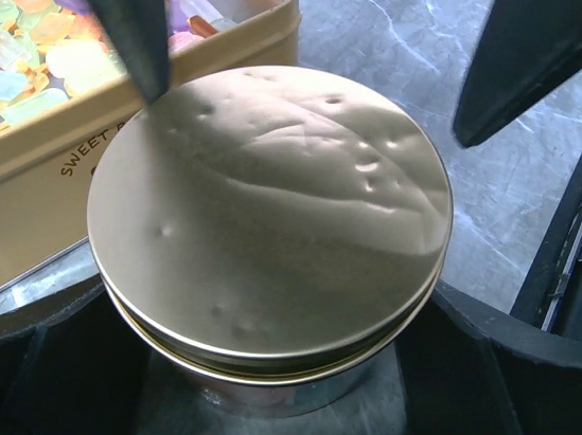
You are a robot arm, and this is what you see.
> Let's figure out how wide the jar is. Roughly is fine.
8 centimeters
